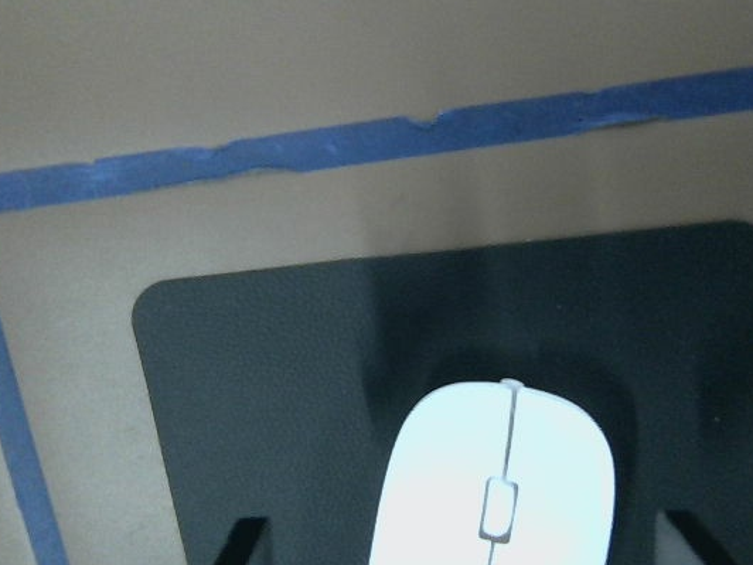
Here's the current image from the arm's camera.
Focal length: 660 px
Where do I need to move, side to side and up and down, to be pointing at the mouse @ (496, 520)?
Answer: Right 0.8 cm / up 0.4 cm
